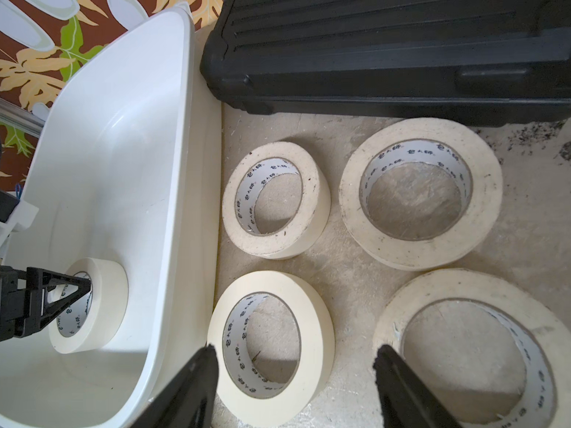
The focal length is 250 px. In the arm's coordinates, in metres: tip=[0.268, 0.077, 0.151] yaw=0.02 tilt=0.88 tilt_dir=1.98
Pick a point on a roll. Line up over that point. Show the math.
Roll: at (263, 402)
Where the gripper would land: (362, 333)
Offset right in the image ≈ -0.078 m
Offset up in the image ≈ -0.049 m
Image right, in the arm's axes = (cos(yaw), sin(yaw)) = (cos(0.02), sin(0.02)) = (1.000, 0.020)
Image up, in the arm's axes = (-sin(yaw), cos(yaw)) = (-0.020, 1.000)
Move = offset right × image right + offset up × image up = -0.078 × (1.000, 0.020) + (-0.049) × (-0.020, 1.000) = (-0.077, -0.051) m
New position = tip + move = (0.268, 0.077) + (-0.077, -0.051) = (0.191, 0.026) m
Length of the move = √((-0.077)² + (-0.051)²) = 0.092 m
Lined up before moving (within 0.02 m)? 0.092 ≥ 0.02, so no
